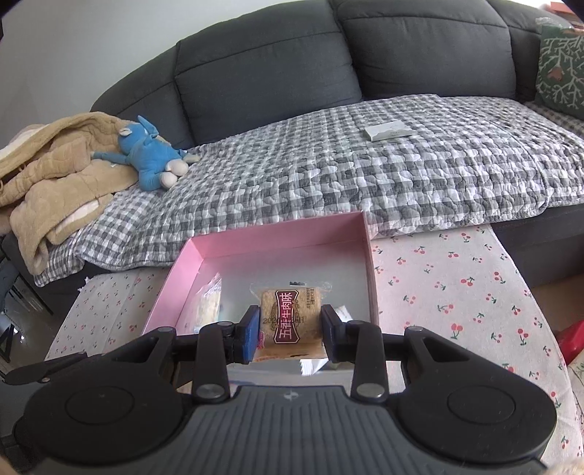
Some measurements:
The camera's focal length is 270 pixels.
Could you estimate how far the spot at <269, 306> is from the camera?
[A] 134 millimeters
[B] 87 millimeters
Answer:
[A]
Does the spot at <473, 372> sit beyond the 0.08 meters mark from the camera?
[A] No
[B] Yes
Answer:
[A]
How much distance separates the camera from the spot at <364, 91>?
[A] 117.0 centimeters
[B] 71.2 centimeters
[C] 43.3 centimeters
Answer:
[B]
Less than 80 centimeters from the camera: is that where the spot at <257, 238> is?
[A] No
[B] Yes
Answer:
[B]
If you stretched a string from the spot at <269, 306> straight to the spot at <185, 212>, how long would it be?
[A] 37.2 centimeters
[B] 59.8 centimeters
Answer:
[A]
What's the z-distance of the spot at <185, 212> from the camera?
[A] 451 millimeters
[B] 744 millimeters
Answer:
[A]
